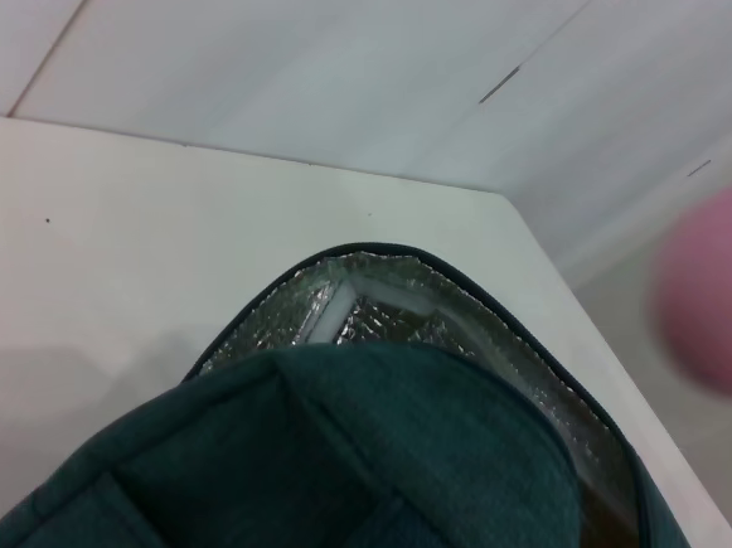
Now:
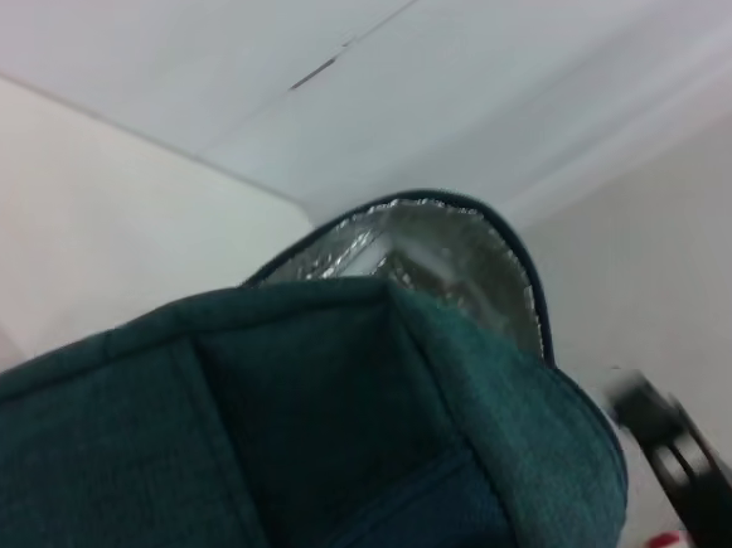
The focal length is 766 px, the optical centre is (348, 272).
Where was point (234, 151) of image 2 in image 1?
[434, 162]
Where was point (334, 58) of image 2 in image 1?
[518, 67]
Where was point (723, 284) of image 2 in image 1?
out of view
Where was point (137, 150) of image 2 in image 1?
[351, 181]
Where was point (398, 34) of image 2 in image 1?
[578, 32]
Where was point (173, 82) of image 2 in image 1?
[374, 122]
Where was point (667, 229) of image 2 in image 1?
out of view
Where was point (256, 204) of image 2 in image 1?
[459, 204]
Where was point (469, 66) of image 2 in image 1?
[659, 39]
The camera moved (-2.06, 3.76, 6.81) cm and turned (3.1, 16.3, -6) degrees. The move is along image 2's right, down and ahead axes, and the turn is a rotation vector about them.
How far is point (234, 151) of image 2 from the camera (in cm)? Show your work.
Match in image 1: (434, 162)
Lens distortion: small
Without the rotation = (434, 162) rotated by (-3.1, -16.3, 6) degrees = (224, 202)
Disparity in y = 202 - 151 = 51 px
Pixels from centre = 202 - 272 = -70 px
Depth = (focal length * move down - pixels from centre * move ahead) / disparity = (766 * 3.76 - (-70) * 6.81) / 51 = (2880.16 - (-476.7)) / 51 = 3356.86 / 51 = 65.8 cm
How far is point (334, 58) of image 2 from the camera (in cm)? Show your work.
Match in image 1: (518, 67)
Lens distortion: small
Without the rotation = (518, 67) rotated by (-3.1, -16.3, 6) degrees = (314, 122)
Disparity in y = 122 - 58 = 64 px
Pixels from centre = 122 - 272 = -150 px
Depth = (focal length * move down - pixels from centre * move ahead) / disparity = (766 * 3.76 - (-150) * 6.81) / 64 = (2880.16 - (-1021.5)) / 64 = 3901.66 / 64 = 61.0 cm
